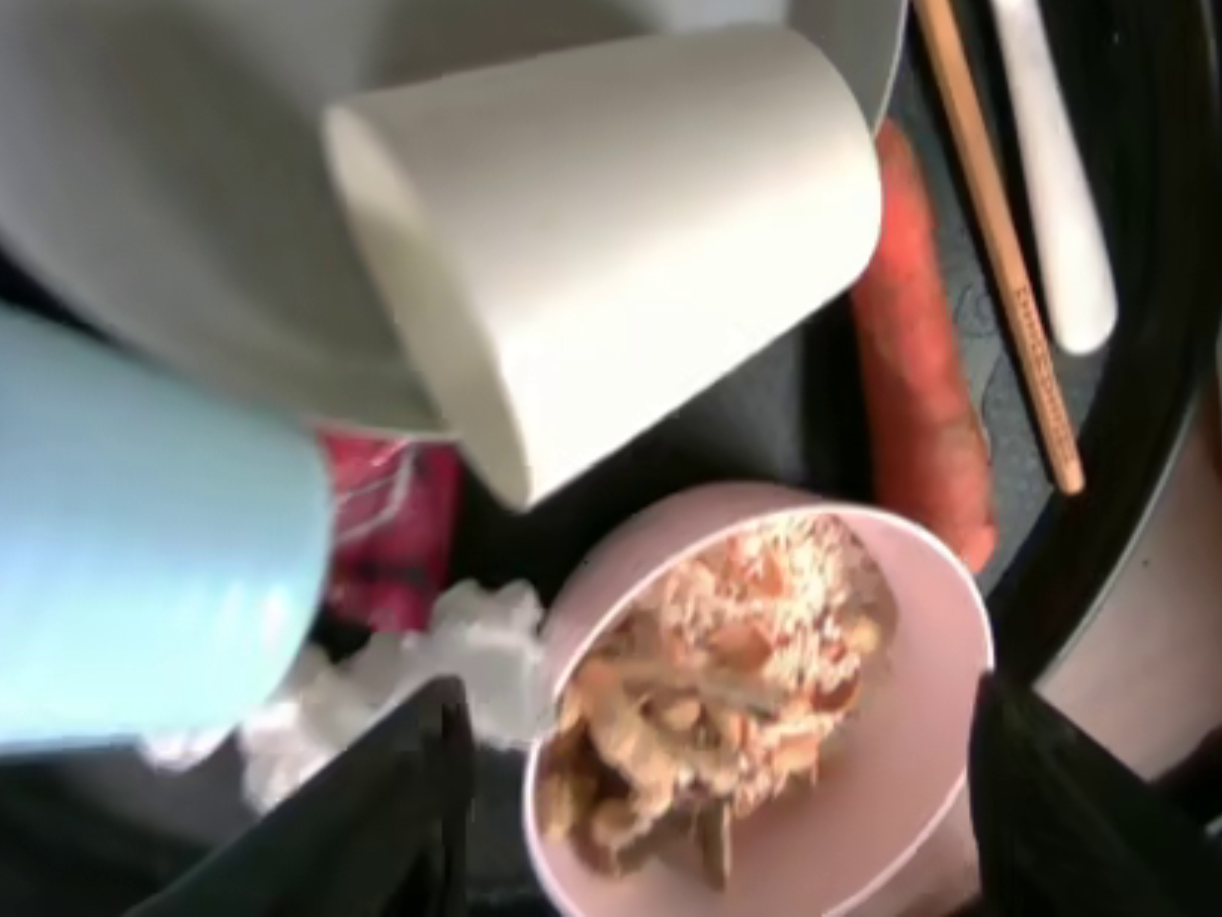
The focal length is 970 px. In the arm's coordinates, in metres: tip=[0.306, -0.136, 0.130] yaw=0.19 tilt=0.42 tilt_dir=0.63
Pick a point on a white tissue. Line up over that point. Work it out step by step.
White tissue: at (479, 648)
Going straight down, the gripper lands at: (568, 488)
Offset right in the picture ≈ -0.013 m
Offset up in the picture ≈ -0.045 m
Picture right, in the arm's axes = (cos(yaw), sin(yaw)) = (cos(0.19), sin(0.19)) = (0.982, 0.189)
Picture up, in the arm's axes = (-sin(yaw), cos(yaw)) = (-0.189, 0.982)
Move = offset right × picture right + offset up × picture up = -0.013 × (0.982, 0.189) + (-0.045) × (-0.189, 0.982) = (-0.004, -0.047) m
Goal = tip + move = (0.306, -0.136) + (-0.004, -0.047) = (0.302, -0.183) m
Length of the move = √((-0.004)² + (-0.047)²) = 0.047 m
Lined up to begin with (within 0.02 m)? 0.047 ≥ 0.02, so no
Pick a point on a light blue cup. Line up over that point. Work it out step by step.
Light blue cup: at (57, 517)
Going straight down, the gripper lands at: (568, 488)
Offset right in the picture ≈ -0.072 m
Offset up in the picture ≈ 0.002 m
Picture right, in the arm's axes = (cos(yaw), sin(yaw)) = (cos(0.19), sin(0.19)) = (0.982, 0.189)
Picture up, in the arm's axes = (-sin(yaw), cos(yaw)) = (-0.189, 0.982)
Move = offset right × picture right + offset up × picture up = -0.072 × (0.982, 0.189) + 0.002 × (-0.189, 0.982) = (-0.071, -0.012) m
Goal = tip + move = (0.306, -0.136) + (-0.071, -0.012) = (0.235, -0.148) m
Length of the move = √((-0.071)² + (-0.012)²) = 0.072 m
Lined up to begin with (within 0.02 m)? 0.072 ≥ 0.02, so no
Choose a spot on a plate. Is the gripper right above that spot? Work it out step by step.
Plate: at (123, 7)
Going straight down, the gripper lands at: (568, 488)
Offset right in the picture ≈ -0.063 m
Offset up in the picture ≈ 0.075 m
Picture right, in the arm's axes = (cos(yaw), sin(yaw)) = (cos(0.19), sin(0.19)) = (0.982, 0.189)
Picture up, in the arm's axes = (-sin(yaw), cos(yaw)) = (-0.189, 0.982)
Move = offset right × picture right + offset up × picture up = -0.063 × (0.982, 0.189) + 0.075 × (-0.189, 0.982) = (-0.076, 0.062) m
Goal = tip + move = (0.306, -0.136) + (-0.076, 0.062) = (0.230, -0.074) m
Length of the move = √((-0.076)² + 0.062²) = 0.098 m
Lined up (within 0.02 m)? 0.098 ≥ 0.02, so no
